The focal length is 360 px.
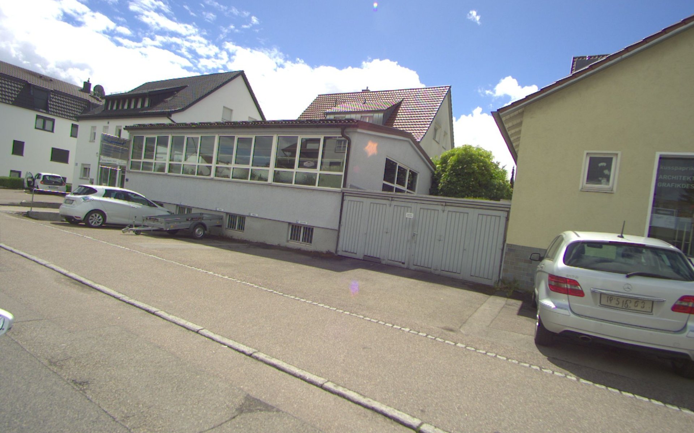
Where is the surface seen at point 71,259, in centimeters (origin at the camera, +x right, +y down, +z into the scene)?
(-571, 66, 734)

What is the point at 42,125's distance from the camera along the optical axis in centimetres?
4077

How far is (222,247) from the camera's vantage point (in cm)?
1188

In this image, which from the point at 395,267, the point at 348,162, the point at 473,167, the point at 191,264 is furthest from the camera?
the point at 473,167

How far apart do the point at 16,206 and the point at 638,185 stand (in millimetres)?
24803

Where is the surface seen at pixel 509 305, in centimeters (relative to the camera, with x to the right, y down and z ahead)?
(338, 162, 751)

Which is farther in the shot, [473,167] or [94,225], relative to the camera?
[473,167]

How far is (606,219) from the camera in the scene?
8106 millimetres

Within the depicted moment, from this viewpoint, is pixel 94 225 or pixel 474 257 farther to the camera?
pixel 94 225

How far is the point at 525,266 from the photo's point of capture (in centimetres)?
888

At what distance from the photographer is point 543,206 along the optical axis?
8.74 metres

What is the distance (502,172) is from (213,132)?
1411 cm

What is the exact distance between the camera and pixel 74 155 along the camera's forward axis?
125 ft

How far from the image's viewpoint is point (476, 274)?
9.60m

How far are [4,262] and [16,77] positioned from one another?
41172 millimetres

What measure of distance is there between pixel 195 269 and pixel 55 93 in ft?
140

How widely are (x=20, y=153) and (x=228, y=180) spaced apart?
3343cm

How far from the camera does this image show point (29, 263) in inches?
267

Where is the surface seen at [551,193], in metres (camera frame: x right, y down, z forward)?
(4.92, -0.76, 8.66)

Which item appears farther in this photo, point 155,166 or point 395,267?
point 155,166

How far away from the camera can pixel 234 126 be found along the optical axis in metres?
14.6

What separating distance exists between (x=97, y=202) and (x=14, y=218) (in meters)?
3.76

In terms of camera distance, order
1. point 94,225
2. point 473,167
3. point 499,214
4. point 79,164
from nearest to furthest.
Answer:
1. point 499,214
2. point 94,225
3. point 473,167
4. point 79,164
